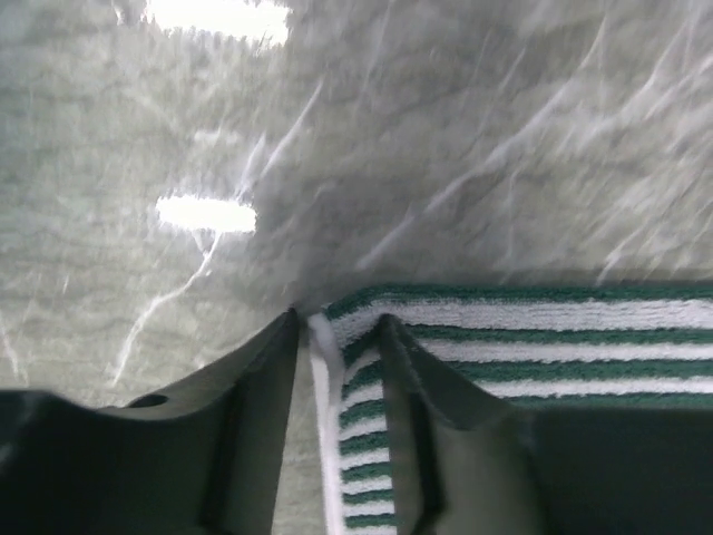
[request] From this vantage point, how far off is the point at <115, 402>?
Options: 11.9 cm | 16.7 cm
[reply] 16.7 cm
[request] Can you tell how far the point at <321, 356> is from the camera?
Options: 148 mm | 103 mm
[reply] 148 mm
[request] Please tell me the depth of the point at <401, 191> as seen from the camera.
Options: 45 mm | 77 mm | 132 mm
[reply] 132 mm
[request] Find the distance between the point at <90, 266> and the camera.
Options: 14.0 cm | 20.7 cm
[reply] 14.0 cm
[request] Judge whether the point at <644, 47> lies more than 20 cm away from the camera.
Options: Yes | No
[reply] No
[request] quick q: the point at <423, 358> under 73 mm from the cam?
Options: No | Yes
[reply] No
